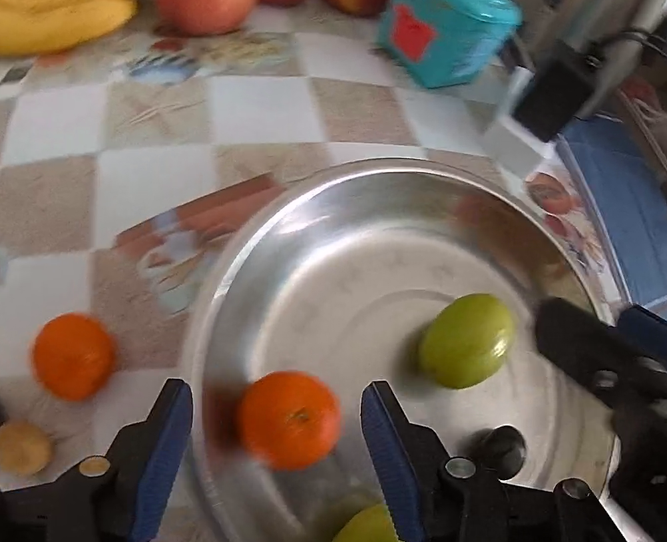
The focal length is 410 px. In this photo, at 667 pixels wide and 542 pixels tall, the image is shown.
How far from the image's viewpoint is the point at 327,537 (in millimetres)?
148

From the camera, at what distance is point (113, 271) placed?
17.1 cm

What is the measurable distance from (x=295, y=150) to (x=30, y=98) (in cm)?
17.9

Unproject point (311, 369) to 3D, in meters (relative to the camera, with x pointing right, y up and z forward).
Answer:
(-0.009, -0.044, 0.178)

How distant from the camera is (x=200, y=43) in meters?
0.248

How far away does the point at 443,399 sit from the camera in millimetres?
191

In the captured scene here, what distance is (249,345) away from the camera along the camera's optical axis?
0.553 ft

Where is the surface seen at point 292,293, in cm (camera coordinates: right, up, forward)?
(-1.9, -1.1, 18.7)

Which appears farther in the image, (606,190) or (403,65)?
(606,190)

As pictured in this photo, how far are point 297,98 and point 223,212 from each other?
0.099m

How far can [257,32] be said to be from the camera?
269mm

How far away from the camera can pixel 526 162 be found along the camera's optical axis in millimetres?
267

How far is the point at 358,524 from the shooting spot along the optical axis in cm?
13.6

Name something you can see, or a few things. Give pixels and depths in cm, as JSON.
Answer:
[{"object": "orange", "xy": [287, 418], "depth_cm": 13.8}]

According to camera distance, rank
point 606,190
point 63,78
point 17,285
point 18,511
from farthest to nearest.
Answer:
point 606,190, point 63,78, point 17,285, point 18,511

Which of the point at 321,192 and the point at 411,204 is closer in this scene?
the point at 321,192

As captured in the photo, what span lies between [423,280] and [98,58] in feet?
0.843

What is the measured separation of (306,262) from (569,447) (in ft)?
0.597
